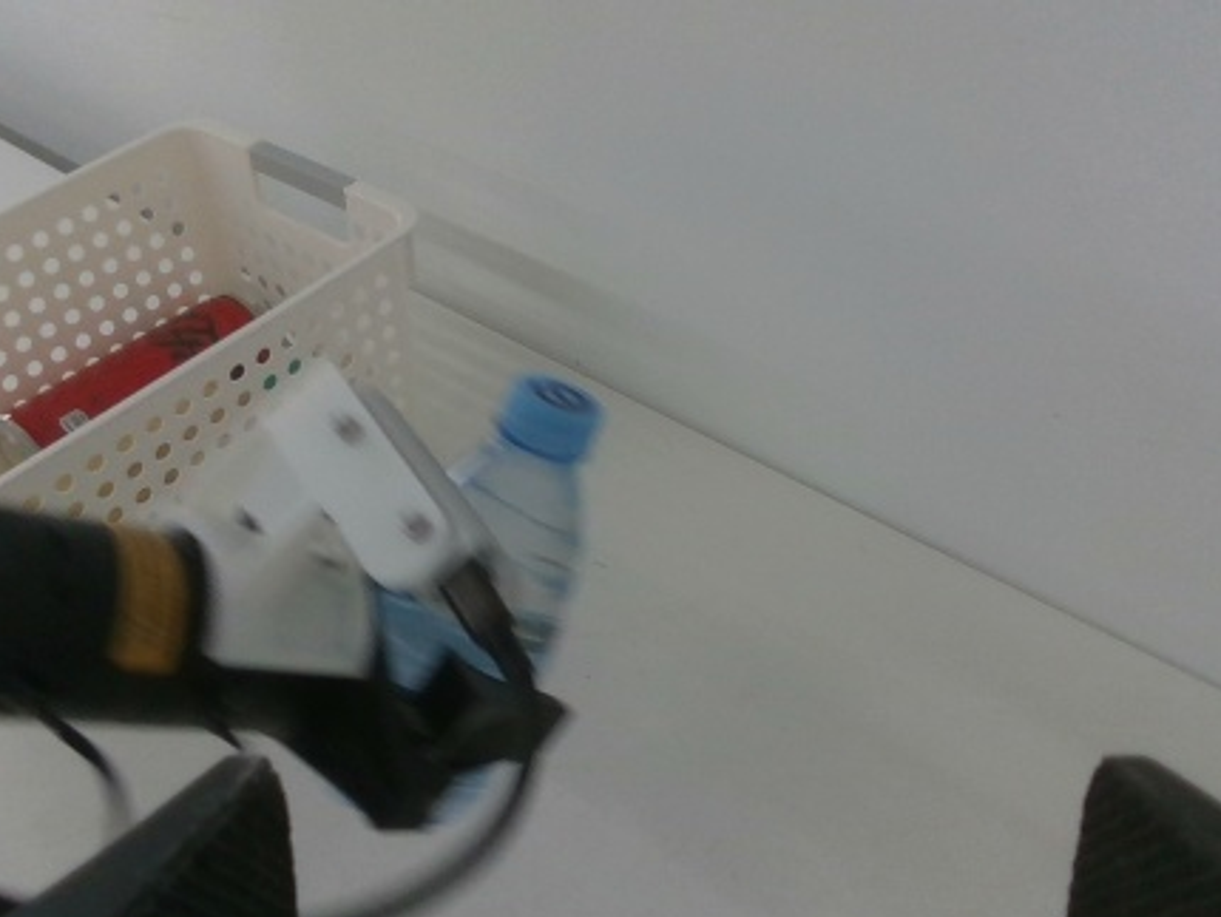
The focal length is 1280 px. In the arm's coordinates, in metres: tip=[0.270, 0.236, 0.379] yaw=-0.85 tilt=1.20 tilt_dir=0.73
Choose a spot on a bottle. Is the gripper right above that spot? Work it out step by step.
Bottle: at (521, 526)
Going straight down, the gripper lands: below the image
Offset right in the image ≈ -0.041 m
Offset up in the image ≈ 0.235 m
Image right, in the arm's axes = (cos(yaw), sin(yaw)) = (cos(-0.85), sin(-0.85)) = (0.660, -0.751)
Image up, in the arm's axes = (-sin(yaw), cos(yaw)) = (0.751, 0.660)
Move = offset right · image right + offset up · image up = -0.041 · (0.660, -0.751) + 0.235 · (0.751, 0.660) = (0.149, 0.186) m
Target = tip + move = (0.270, 0.236) + (0.149, 0.186) = (0.419, 0.422) m
Length of the move = √(0.149² + 0.186²) = 0.238 m
Lined up (within 0.02 m)? 0.238 ≥ 0.02, so no
